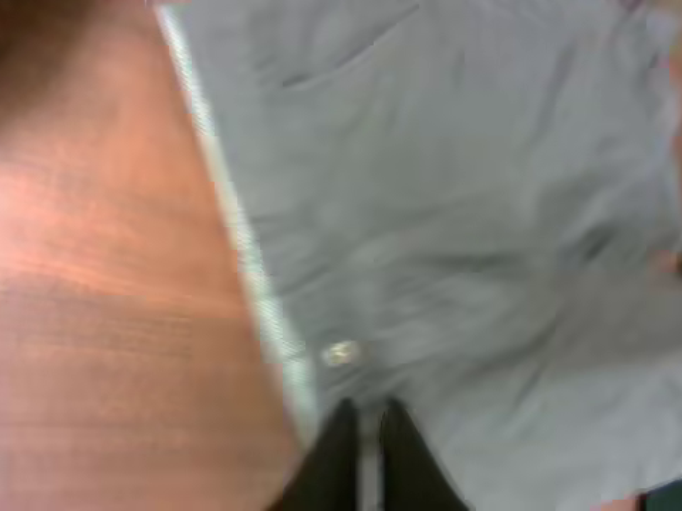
**Compute the depth difference, point 489,63 minus point 192,203. Tell me briefly.**
About 3.8 inches.

**What's the camera depth reading for point 498,429? Tell me briefly.**
About 13.3 inches.

**Find the depth of point 382,80. Tell me briefly.**
It's about 12.4 inches away.

**Say how much deeper point 527,372 sits than point 33,94. Tell me briefly.**
My estimate is 4.8 inches.

**Distance between point 489,63 and point 527,372 please
Tell me briefly.**
It's about 9.8 inches.

**Point 33,94 is how far from point 498,429? Tell me briefly.**
Best guess: 13.9 inches.

**Along the viewing direction, how far away is point 536,80? Tell me briefly.**
Looks like 15.1 inches.

